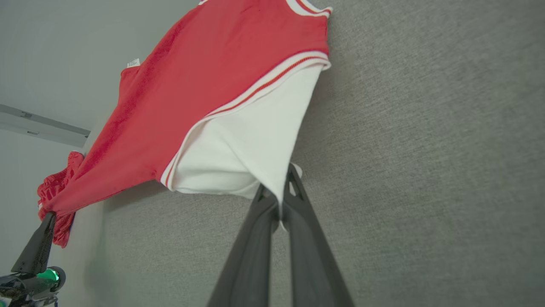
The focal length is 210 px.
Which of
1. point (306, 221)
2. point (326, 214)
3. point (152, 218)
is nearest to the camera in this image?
point (306, 221)

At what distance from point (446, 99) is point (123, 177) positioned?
0.995ft

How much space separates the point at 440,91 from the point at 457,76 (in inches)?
0.46

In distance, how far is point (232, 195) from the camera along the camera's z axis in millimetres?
189

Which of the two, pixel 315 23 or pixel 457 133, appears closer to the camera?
pixel 457 133

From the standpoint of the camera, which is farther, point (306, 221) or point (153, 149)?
point (153, 149)

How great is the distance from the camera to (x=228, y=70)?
0.203 metres

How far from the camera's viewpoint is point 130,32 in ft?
2.113

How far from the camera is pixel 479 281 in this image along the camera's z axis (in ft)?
0.322

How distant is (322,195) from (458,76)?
4.27 inches

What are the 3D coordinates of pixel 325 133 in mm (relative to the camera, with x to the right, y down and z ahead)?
(39, -14, 153)

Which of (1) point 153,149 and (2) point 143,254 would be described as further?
(2) point 143,254

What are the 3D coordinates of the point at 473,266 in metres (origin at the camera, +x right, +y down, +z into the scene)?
(0.102, 0.058, 0.100)

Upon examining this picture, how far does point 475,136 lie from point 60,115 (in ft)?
4.445

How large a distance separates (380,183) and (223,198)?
0.132 meters

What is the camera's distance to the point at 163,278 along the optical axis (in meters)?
0.227

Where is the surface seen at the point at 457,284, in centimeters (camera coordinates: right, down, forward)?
(9.6, 6.8, 10.3)

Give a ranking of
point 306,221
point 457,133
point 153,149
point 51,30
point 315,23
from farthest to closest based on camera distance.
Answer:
1. point 51,30
2. point 153,149
3. point 315,23
4. point 457,133
5. point 306,221

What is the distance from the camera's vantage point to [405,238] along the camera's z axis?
11.7 cm

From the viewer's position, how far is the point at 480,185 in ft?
0.338

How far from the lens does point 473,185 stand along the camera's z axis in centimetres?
10.5

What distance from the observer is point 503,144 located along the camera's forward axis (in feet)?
0.330

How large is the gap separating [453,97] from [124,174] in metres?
0.307
